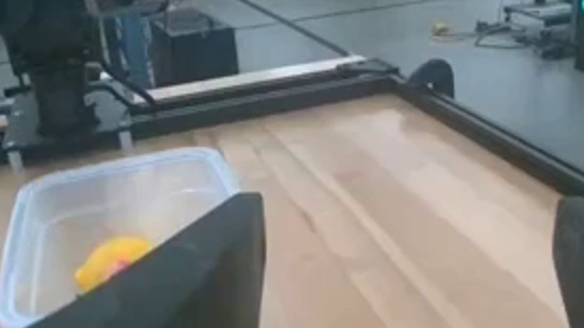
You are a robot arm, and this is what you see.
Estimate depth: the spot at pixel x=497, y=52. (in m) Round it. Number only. 4.01
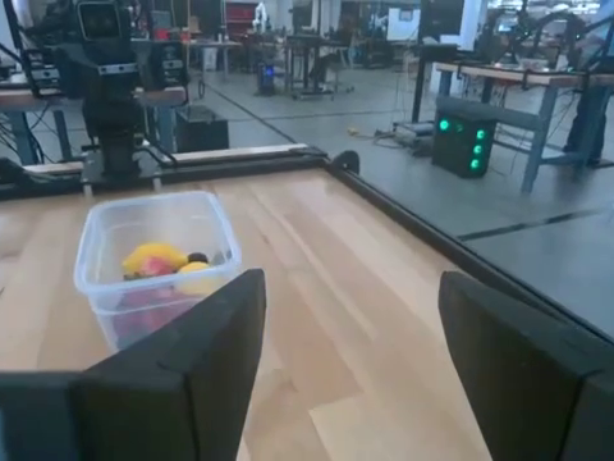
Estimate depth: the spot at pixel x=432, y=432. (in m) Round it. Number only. 0.27
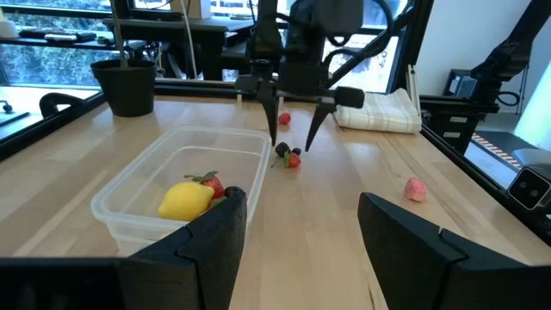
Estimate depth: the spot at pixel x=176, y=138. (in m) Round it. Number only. 0.34
